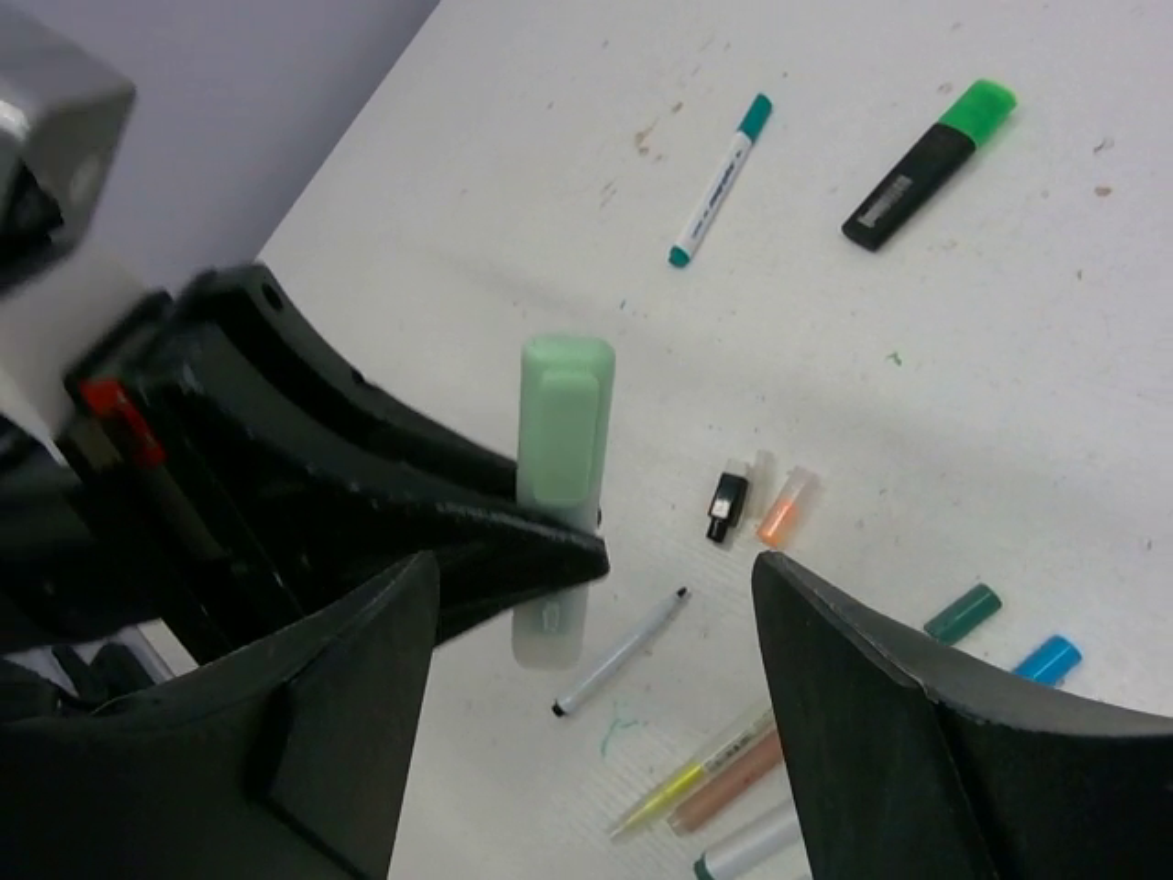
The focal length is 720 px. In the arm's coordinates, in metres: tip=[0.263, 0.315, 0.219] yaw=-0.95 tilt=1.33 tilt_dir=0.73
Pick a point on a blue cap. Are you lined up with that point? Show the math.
Blue cap: at (1056, 655)
Going straight down, the gripper lands at: (786, 668)
Gap right in the image ≈ 0.105 m
Gap up in the image ≈ -0.003 m
Image right, in the arm's axes = (cos(yaw), sin(yaw)) = (cos(-0.95), sin(-0.95)) = (0.582, -0.813)
Image up, in the arm's axes = (-sin(yaw), cos(yaw)) = (0.813, 0.582)
Move = gap right · image right + gap up · image up = 0.105 · (0.582, -0.813) + (-0.003) · (0.813, 0.582) = (0.059, -0.087) m
Target = tip + move = (0.263, 0.315) + (0.059, -0.087) = (0.322, 0.228) m
Length of the move = √(0.059² + (-0.087)²) = 0.105 m
Lined up (within 0.02 m)? 0.105 ≥ 0.02, so no
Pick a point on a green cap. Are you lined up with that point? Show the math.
Green cap: at (986, 101)
Going straight down, the gripper lands at: (786, 668)
Gap right in the image ≈ 0.135 m
Gap up in the image ≈ 0.272 m
Image right, in the arm's axes = (cos(yaw), sin(yaw)) = (cos(-0.95), sin(-0.95)) = (0.582, -0.813)
Image up, in the arm's axes = (-sin(yaw), cos(yaw)) = (0.813, 0.582)
Move = gap right · image right + gap up · image up = 0.135 · (0.582, -0.813) + 0.272 · (0.813, 0.582) = (0.300, 0.049) m
Target = tip + move = (0.263, 0.315) + (0.300, 0.049) = (0.563, 0.364) m
Length of the move = √(0.300² + 0.049²) = 0.304 m
Lined up (within 0.02 m)? 0.304 ≥ 0.02, so no
